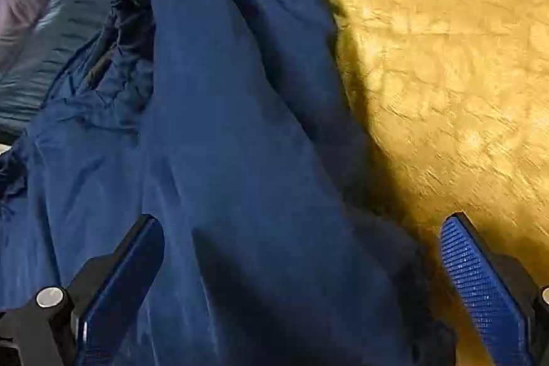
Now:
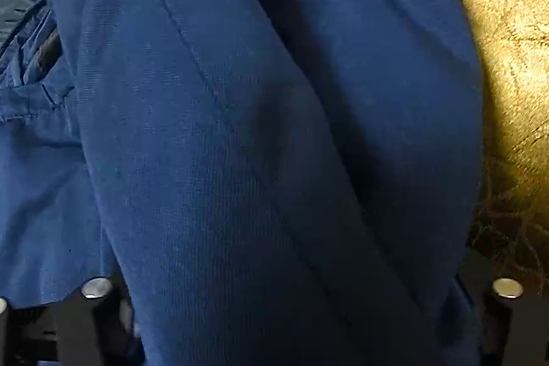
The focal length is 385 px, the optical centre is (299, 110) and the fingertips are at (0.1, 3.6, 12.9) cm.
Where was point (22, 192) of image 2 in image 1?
[81, 167]
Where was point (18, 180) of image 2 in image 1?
[81, 159]
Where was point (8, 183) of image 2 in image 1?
[74, 162]
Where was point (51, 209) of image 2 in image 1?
[102, 178]
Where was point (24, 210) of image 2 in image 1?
[83, 180]
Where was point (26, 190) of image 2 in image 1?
[86, 166]
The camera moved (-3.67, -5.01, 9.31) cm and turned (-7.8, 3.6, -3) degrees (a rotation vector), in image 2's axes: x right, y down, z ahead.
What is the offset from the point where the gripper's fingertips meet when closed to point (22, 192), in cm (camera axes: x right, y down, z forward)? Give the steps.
Match in image 1: (81, 167)
Lens distortion: too large to triangulate
Estimated depth ≈ 17.2 cm
Right of the camera ≈ -15.6 cm
Down from the camera ≈ 4.6 cm
Offset = (right, down, depth) - fingertips = (-15.6, 4.6, 17.2) - (0.1, 3.6, 12.9) = (-15.7, 1.0, 4.3) cm
Would closing now pinch that exact spot? no
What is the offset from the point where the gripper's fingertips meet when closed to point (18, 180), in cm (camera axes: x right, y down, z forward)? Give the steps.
Match in image 1: (81, 159)
Lens distortion: too large to triangulate
Estimated depth ≈ 17.6 cm
Right of the camera ≈ -16.3 cm
Down from the camera ≈ 4.0 cm
Offset = (right, down, depth) - fingertips = (-16.3, 4.0, 17.6) - (0.1, 3.6, 12.9) = (-16.4, 0.4, 4.7) cm
Would closing now pinch that exact spot? no
